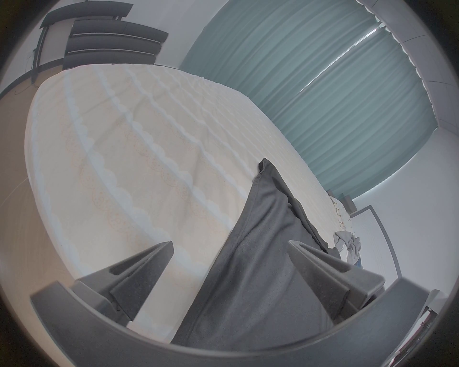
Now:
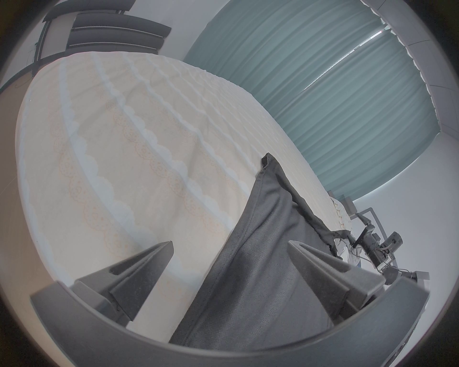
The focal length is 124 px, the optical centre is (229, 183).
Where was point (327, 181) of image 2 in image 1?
[326, 180]
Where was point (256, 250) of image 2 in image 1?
[253, 246]
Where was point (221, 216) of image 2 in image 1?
[222, 217]
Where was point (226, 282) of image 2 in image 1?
[227, 273]
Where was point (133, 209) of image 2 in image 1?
[149, 214]
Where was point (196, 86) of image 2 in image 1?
[196, 95]
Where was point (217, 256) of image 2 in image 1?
[219, 251]
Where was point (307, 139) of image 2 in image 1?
[305, 139]
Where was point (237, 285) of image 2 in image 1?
[237, 275]
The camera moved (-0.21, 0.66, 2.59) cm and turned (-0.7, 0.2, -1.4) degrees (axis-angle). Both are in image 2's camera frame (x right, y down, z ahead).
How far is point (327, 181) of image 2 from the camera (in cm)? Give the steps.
Same point in image 1: (326, 180)
Lens distortion: too large to triangulate
Depth by eye: about 142.8 cm
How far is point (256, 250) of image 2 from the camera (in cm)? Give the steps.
Same point in image 1: (253, 246)
Lens distortion: too large to triangulate
Depth by eye: about 14.5 cm
